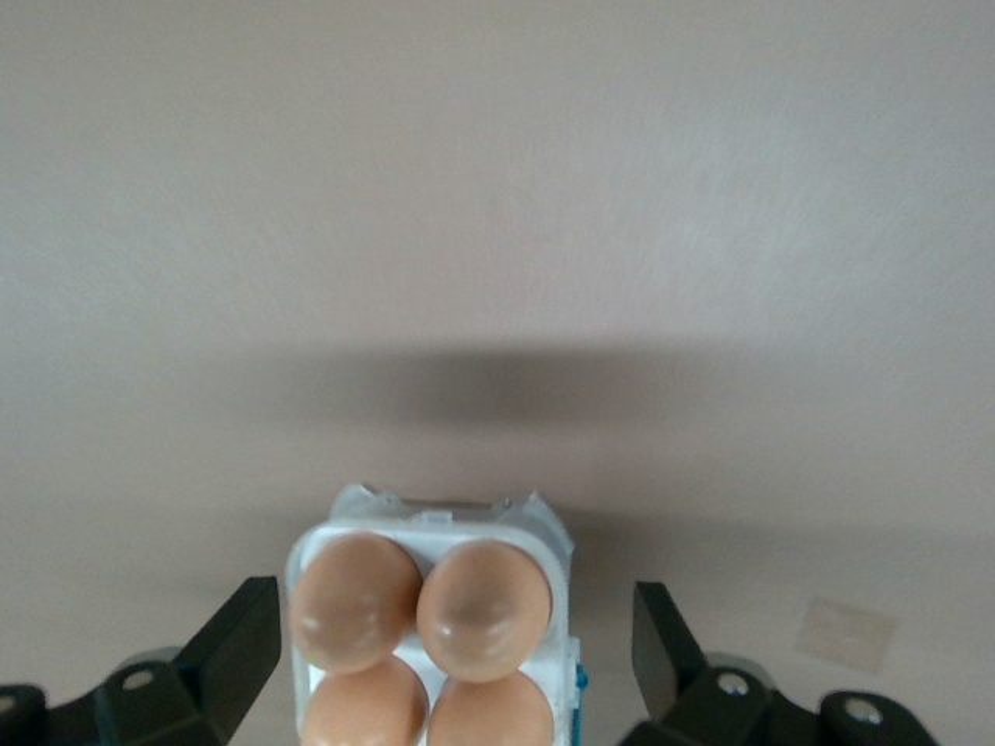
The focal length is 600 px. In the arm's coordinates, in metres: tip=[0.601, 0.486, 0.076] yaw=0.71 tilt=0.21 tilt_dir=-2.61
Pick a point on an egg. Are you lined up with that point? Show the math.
Egg: pixel (353, 602)
Where the gripper would land: (480, 562)
Error right in the picture: about -0.039 m
Error up in the picture: about -0.014 m
Picture right, in the arm's axes = (cos(yaw), sin(yaw)) = (cos(0.71), sin(0.71)) = (0.758, 0.652)
Picture up, in the arm's axes = (-sin(yaw), cos(yaw)) = (-0.652, 0.758)
Move = error right * picture right + error up * picture up = -0.039 * (0.758, 0.652) + (-0.014) * (-0.652, 0.758) = (-0.020, -0.036) m
Target = tip + move = (0.601, 0.486) + (-0.020, -0.036) = (0.581, 0.450) m
Length of the move = sqrt((-0.020)^2 + (-0.036)^2) = 0.041 m
Lined up (within 0.02 m)? 0.041 >= 0.02, so no
